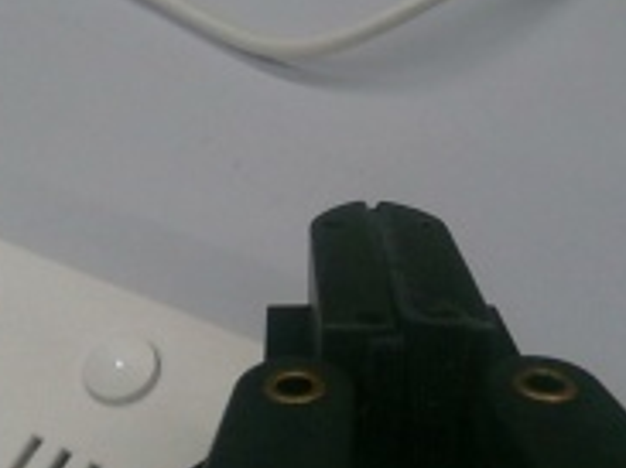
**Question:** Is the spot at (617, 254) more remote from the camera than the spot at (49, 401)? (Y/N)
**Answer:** Y.

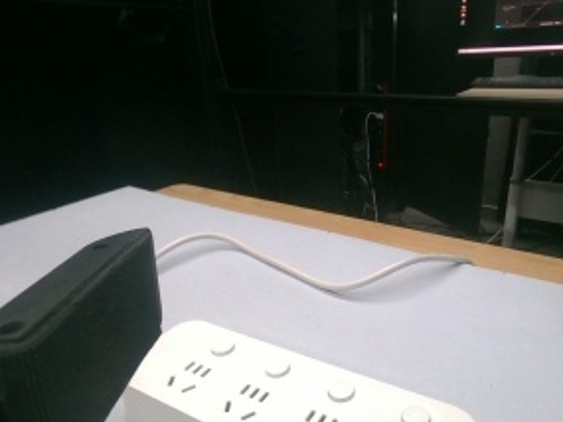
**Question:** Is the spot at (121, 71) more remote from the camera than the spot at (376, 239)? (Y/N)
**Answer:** Y.

